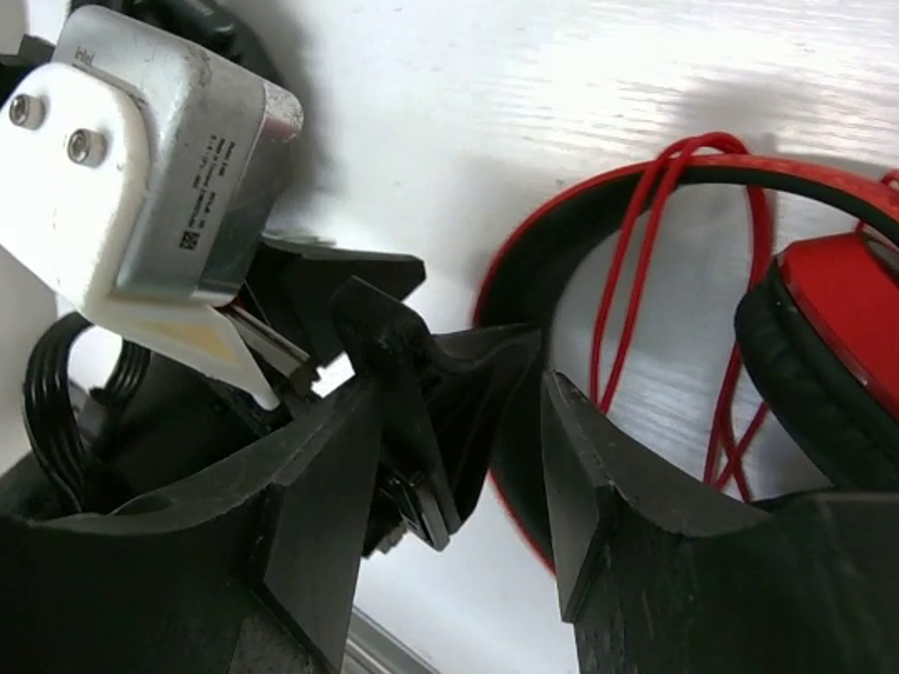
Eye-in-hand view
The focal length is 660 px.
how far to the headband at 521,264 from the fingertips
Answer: 4 in
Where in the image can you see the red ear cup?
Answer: 888,341
